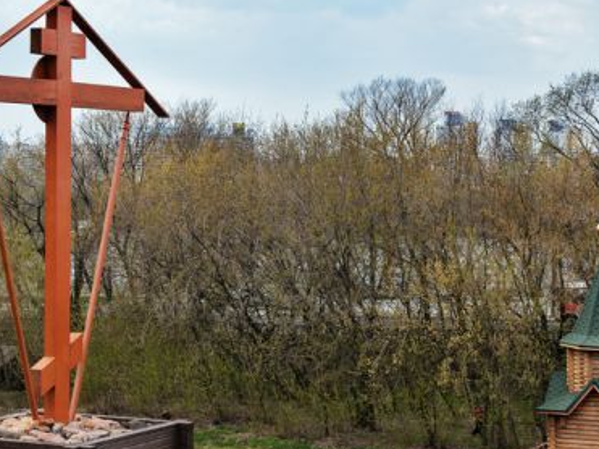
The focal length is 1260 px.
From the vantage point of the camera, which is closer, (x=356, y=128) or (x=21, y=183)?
(x=356, y=128)

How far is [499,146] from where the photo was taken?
3461 centimetres

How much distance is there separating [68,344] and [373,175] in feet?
59.6

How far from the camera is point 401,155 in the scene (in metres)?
31.9

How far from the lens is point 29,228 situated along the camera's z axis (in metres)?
38.8

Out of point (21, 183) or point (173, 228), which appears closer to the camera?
point (173, 228)

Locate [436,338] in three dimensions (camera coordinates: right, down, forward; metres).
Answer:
(3.23, 2.69, 29.86)

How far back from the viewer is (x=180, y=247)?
1327 inches

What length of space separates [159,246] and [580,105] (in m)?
15.1

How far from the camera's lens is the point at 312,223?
31.9m

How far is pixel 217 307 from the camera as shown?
110ft

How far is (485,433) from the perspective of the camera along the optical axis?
29.9 m

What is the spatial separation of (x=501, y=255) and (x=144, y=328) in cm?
964

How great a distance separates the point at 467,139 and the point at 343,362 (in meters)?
6.49

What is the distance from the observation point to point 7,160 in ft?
136

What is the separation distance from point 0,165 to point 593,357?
85.2 ft

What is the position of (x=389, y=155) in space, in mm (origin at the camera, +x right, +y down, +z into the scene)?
(2313, -1757, 32505)

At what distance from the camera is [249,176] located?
3373 cm

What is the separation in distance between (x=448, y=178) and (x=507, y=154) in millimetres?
3194

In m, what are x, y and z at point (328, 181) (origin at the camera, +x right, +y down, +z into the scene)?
(0.73, -1.08, 31.85)
